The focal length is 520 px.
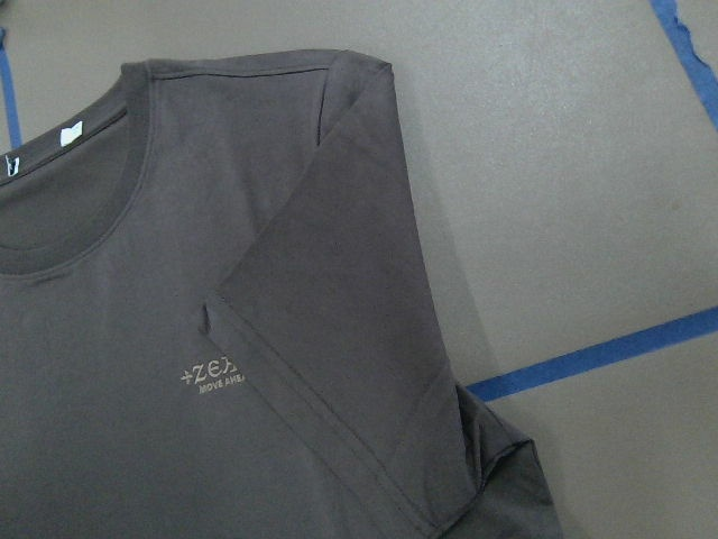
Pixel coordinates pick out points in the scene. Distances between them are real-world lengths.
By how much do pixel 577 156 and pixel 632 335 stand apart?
8.9 centimetres

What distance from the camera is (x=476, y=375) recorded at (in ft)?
0.84

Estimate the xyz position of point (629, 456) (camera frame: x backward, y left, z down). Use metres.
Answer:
(-0.230, -0.120, 0.084)

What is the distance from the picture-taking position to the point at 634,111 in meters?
0.25

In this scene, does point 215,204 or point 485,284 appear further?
point 215,204

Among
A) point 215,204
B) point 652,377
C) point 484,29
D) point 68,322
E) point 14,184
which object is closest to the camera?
point 652,377

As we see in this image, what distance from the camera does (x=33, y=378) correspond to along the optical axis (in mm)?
336

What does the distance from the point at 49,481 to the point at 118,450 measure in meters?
0.06

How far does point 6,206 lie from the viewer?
14.42 inches

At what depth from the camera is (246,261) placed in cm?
30.0

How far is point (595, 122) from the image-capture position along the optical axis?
253 millimetres

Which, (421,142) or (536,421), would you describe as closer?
(536,421)

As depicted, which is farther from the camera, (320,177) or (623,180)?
(320,177)

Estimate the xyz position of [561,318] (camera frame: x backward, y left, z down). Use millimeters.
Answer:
(-246, -95, 24)

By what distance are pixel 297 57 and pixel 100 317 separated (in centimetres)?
20.2

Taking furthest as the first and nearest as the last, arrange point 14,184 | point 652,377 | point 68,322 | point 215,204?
point 14,184
point 68,322
point 215,204
point 652,377

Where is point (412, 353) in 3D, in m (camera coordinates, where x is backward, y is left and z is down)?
(-0.260, -0.026, 0.043)

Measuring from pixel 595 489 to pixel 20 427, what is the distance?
0.34m

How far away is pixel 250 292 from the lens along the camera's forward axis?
0.30m

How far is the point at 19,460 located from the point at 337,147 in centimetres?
28.3

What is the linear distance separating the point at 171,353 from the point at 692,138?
0.970 feet

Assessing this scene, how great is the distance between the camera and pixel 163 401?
0.998 ft

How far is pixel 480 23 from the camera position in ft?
0.92
